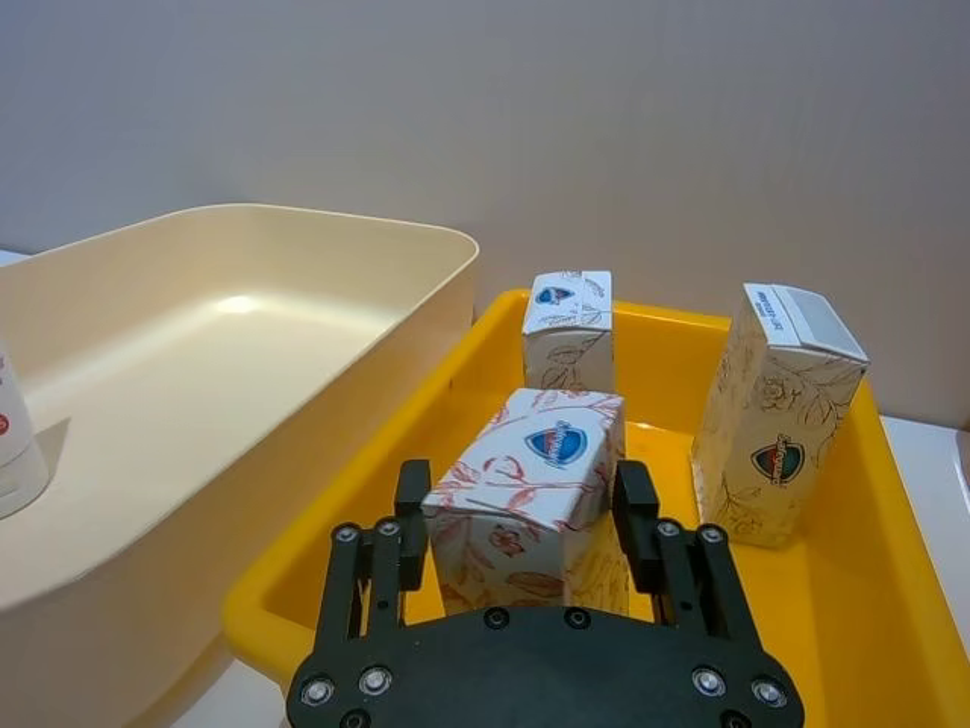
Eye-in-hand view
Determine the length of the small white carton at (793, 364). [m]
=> 0.109 metres
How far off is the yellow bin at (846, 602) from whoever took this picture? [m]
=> 0.197 metres
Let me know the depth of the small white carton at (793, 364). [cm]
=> 21.5 centimetres
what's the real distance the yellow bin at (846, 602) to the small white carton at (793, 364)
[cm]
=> 8.2 centimetres
